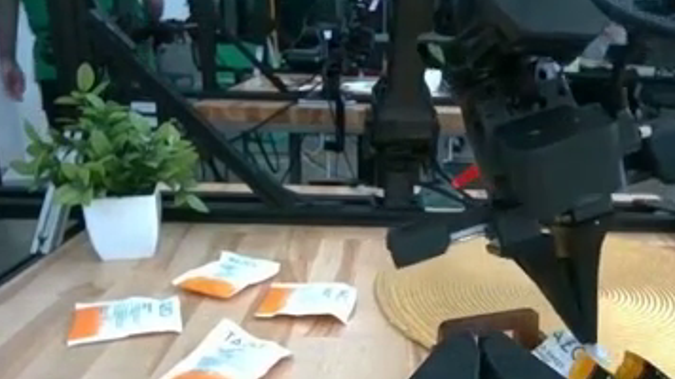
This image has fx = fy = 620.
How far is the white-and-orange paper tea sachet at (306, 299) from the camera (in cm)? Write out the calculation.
Physical size ≈ 7.9 cm
Edge pixels: (265, 298), (356, 302)
Size in pixels = √((356 - 265)² + (302 - 298)²) = 91 px
Depth = focal length · physical size / size in pixels = 620 · 7.9 / 91 = 53.8 cm
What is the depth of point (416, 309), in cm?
52.3
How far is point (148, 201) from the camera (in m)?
0.564
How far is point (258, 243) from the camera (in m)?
0.654
